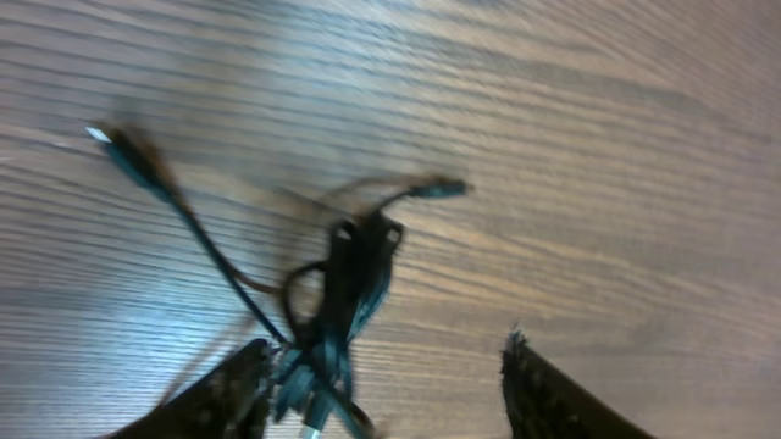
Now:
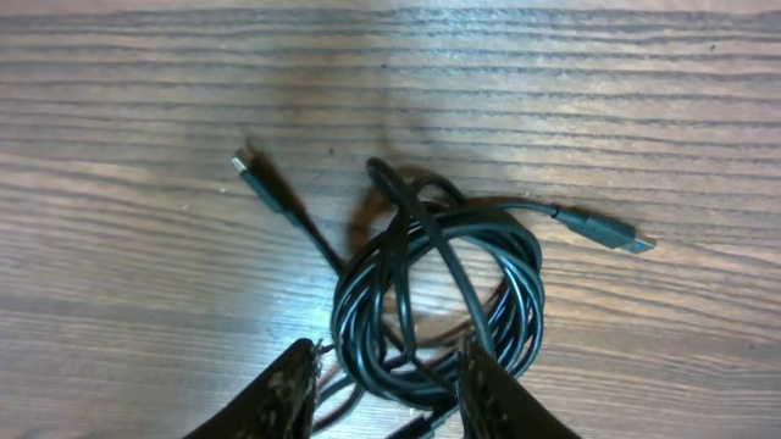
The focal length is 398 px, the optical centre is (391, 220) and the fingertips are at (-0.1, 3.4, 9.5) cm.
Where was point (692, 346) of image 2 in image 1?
[501, 322]
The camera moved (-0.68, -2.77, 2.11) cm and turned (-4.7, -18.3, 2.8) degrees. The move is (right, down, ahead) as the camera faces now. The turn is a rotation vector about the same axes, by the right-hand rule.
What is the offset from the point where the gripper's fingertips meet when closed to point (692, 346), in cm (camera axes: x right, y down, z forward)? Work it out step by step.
Match in image 1: (501, 322)
Lens distortion: small
Without the rotation = (501, 322) rotated by (4.7, 18.3, -2.8) degrees = (658, 291)
Parallax in y = 291 - 346 = -55 px
Pixels from centre = 291 - 220 = 71 px
Depth = (focal length * move down - pixels from centre * move ahead) / parallax = (398 * (-2.77) - 71 * 2.11) / (-55) = (-1102.46 - 149.81) / (-55) = -1252.27 / (-55) = 22.8 cm
Right of the camera ~ 17.5 cm
Down from the camera ~ 7.3 cm
Offset = (right, down, depth) - fingertips = (17.5, 7.3, 22.8) - (-0.1, 3.4, 9.5) = (17.6, 3.9, 13.3) cm
Between the fingers? no
